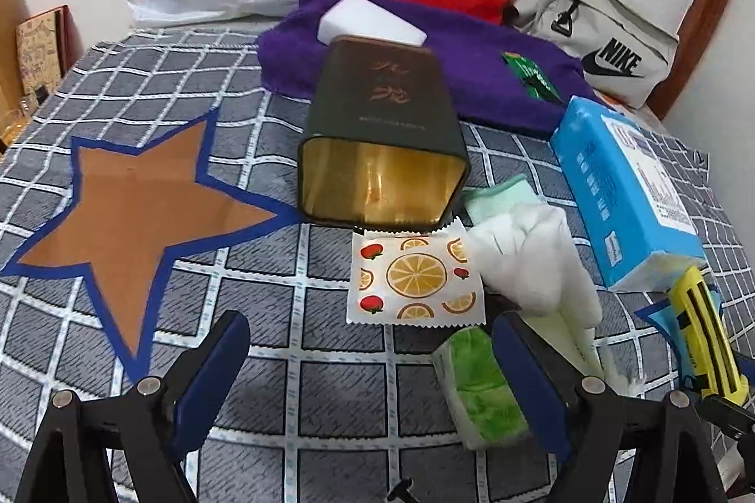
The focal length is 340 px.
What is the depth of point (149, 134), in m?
0.207
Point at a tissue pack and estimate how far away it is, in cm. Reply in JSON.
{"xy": [644, 239], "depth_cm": 16.3}
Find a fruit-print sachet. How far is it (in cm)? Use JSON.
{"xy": [412, 279], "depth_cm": 16.2}
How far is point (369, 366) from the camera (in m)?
0.144
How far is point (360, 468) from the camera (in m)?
0.116
